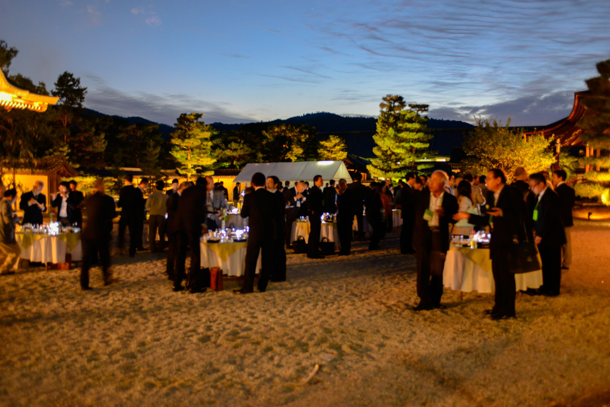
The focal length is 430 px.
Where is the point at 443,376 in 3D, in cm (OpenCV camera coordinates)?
(113, 140, 350)

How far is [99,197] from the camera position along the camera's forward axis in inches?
240

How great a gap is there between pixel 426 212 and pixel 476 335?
1.38 meters

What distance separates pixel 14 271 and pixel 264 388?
20.5 feet

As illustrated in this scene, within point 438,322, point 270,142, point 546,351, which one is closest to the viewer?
point 546,351

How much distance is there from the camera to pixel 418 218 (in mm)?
5039

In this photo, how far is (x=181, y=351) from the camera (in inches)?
159

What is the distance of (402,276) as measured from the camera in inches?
284

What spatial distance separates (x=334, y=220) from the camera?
978 centimetres

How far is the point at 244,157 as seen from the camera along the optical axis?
3994cm

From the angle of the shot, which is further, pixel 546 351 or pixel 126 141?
pixel 126 141

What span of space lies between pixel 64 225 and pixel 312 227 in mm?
4861

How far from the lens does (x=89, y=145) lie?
28.0m

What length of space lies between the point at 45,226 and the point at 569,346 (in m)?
8.19

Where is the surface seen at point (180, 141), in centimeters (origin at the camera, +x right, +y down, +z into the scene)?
(-955, -475, 3316)

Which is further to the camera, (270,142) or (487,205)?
(270,142)

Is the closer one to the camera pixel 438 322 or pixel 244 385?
pixel 244 385

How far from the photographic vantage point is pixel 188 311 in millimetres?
5270

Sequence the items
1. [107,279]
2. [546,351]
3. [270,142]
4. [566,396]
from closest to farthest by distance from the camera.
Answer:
[566,396]
[546,351]
[107,279]
[270,142]

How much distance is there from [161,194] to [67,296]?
3526mm

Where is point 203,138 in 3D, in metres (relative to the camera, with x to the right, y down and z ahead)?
(-8.35, -5.30, 35.41)

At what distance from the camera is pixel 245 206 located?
235 inches

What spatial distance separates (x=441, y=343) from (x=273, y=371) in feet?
5.56
